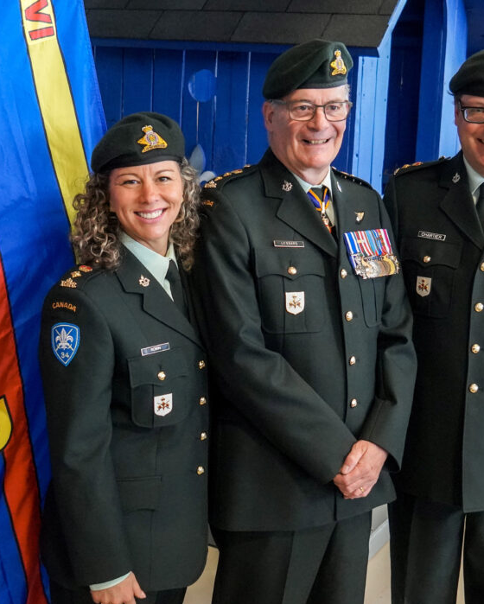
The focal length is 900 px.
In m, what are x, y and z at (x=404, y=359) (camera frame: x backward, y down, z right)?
(-1.95, 0.13, 0.36)

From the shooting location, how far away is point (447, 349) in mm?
1989

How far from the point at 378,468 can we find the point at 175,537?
0.45 m

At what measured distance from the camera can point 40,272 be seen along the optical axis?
2007 mm

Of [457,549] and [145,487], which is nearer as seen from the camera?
[145,487]

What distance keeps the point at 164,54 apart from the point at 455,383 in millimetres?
1988

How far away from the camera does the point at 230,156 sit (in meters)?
3.37

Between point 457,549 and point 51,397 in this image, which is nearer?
point 51,397

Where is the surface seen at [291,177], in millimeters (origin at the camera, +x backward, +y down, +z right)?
(-1915, -265, 106)

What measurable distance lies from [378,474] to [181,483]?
1.40 ft

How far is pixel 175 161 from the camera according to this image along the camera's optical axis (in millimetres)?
1795

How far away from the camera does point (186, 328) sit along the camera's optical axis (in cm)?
180

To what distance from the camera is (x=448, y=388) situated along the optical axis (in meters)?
2.00

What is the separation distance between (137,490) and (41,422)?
409 millimetres

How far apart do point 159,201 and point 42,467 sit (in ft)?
2.42

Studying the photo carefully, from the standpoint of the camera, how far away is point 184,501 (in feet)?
5.96

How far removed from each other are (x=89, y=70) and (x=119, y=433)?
904 mm

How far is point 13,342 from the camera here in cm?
197

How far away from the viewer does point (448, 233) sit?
200cm

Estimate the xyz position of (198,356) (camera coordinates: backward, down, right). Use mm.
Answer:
(-1823, 111, -88)
